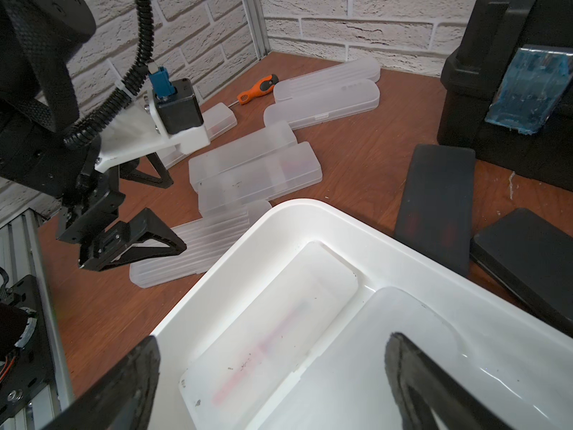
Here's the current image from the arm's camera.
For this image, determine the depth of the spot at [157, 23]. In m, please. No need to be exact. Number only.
0.54
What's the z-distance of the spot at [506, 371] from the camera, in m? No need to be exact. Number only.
0.20
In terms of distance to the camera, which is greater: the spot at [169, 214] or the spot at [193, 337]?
spot at [169, 214]
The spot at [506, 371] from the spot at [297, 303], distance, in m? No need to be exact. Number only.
0.17
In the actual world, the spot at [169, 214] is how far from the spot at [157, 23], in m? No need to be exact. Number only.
0.44
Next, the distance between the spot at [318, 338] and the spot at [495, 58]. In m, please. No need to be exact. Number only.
0.31
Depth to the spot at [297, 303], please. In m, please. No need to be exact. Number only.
0.26
